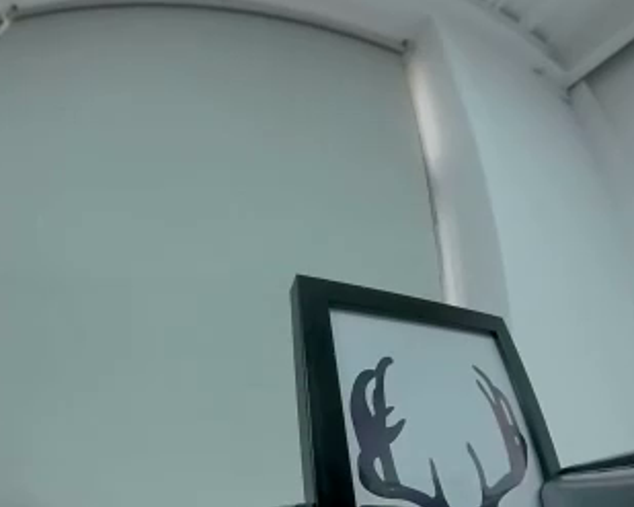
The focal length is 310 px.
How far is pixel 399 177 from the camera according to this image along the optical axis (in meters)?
1.04

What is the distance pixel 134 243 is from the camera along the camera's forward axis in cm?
68.8

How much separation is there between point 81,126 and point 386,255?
3.083ft

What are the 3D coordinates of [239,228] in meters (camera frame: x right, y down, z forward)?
(-0.191, -0.065, 0.780)

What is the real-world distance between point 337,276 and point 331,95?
2.257 ft

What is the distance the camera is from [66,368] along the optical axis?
52.6 centimetres

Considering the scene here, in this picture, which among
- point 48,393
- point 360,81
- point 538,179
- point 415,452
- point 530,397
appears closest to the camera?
point 415,452

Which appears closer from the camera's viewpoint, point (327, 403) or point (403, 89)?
point (327, 403)

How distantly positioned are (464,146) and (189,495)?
1.25 metres

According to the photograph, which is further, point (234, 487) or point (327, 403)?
point (234, 487)

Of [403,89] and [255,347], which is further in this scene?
[403,89]

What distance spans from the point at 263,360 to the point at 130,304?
1.057 ft

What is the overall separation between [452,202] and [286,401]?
807mm

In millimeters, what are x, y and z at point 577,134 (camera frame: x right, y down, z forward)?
(1228, -673, 1284)

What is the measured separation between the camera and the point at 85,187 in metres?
0.71

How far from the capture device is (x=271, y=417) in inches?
23.78

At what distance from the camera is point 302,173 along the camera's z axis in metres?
0.92

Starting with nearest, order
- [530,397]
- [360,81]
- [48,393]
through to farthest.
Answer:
[530,397] < [48,393] < [360,81]

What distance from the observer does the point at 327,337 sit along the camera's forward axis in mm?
134

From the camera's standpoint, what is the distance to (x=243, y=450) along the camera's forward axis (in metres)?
0.56

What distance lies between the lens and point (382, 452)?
107 millimetres

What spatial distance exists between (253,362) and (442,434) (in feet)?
1.93

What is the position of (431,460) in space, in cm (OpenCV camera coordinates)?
(5.2, 8.8, 10.9)
